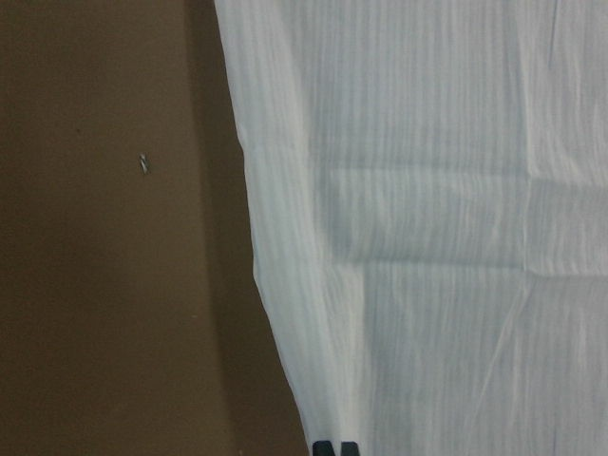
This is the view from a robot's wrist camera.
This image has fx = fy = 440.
How far does point <282, 269> lie from the point of view of this shot (cm)? Roughly is fine. Answer in JSON.

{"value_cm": 17}

What's the z-distance of point <579, 401> from the camera (cm)? Roughly is fine. Answer in JSON.

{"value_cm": 21}

what is distance of point <101, 92> to the camera
Use cm. Roughly is fine. Answer in JSON.

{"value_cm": 18}

At what distance from the camera does point <432, 391> appear (cm)? Roughly is fine. Answer in JSON.

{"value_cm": 20}

Any idea how far point <317, 237> is from point <579, 401> (cm)? Roughly is fine. Answer in JSON.

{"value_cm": 15}

